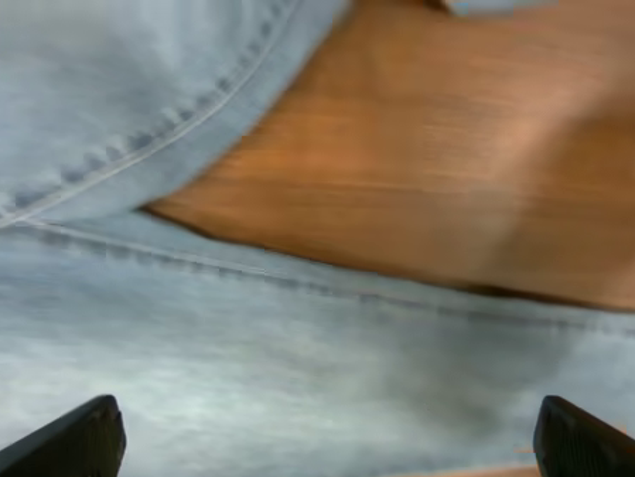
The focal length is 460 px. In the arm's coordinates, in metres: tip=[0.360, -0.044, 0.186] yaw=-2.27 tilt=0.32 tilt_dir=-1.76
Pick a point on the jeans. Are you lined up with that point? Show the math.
Jeans: pixel (306, 375)
Spot straight below the gripper: (240, 217)
Offset right in the picture ≈ 0.040 m
Offset up in the picture ≈ -0.117 m
Picture right, in the arm's axes = (cos(yaw), sin(yaw)) = (cos(-2.27), sin(-2.27)) = (-0.644, -0.765)
Picture up, in the arm's axes = (-sin(yaw), cos(yaw)) = (0.765, -0.644)
Move = offset right * picture right + offset up * picture up = 0.040 * (-0.644, -0.765) + (-0.117) * (0.765, -0.644) = (-0.115, 0.045) m
Target = tip + move = (0.360, -0.044) + (-0.115, 0.045) = (0.245, 0.001) m
Length of the move = sqrt((-0.115)^2 + 0.045^2) = 0.123 m
Lined up (within 0.02 m)? 0.123 >= 0.02, so no
